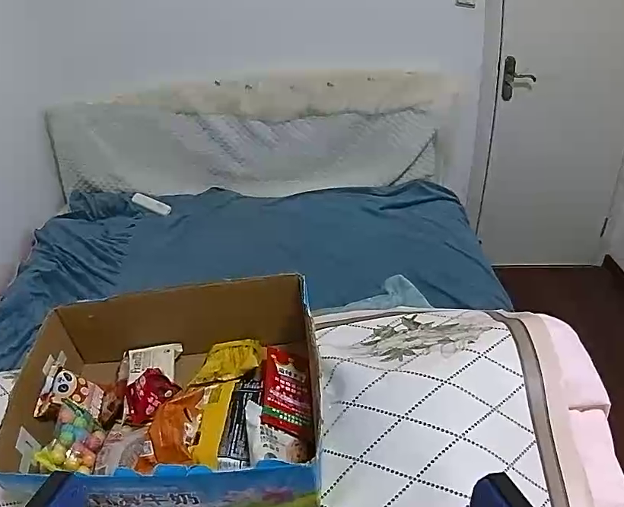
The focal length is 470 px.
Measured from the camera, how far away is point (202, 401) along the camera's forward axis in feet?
1.573

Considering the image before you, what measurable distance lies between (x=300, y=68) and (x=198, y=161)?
1.699ft

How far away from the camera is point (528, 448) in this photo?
432 mm

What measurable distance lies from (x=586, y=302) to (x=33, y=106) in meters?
2.500

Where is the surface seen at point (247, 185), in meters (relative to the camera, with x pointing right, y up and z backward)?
(-0.242, 0.265, -1.795)

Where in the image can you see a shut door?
(562,52)

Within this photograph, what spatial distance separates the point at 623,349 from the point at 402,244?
1.160 metres

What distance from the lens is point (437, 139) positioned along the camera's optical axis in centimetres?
178.1

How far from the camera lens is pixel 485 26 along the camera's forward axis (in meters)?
1.606

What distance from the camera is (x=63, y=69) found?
153.8 cm

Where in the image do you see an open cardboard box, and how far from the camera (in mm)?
[68, 330], 569 mm

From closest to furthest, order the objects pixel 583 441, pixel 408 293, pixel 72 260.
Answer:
pixel 583 441 < pixel 408 293 < pixel 72 260

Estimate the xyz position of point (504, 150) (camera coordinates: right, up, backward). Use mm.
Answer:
(825, 470, -1896)

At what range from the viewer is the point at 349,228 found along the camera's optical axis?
1.553m

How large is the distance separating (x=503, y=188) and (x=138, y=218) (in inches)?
60.30

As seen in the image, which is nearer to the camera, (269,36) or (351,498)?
(351,498)

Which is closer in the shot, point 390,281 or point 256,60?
point 390,281

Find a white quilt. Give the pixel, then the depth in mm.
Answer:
(418, 434), 436 mm

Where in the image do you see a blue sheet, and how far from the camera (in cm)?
(303,240), 150.3 cm

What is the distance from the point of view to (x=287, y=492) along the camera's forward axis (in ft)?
1.223

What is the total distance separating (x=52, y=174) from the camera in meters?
1.670
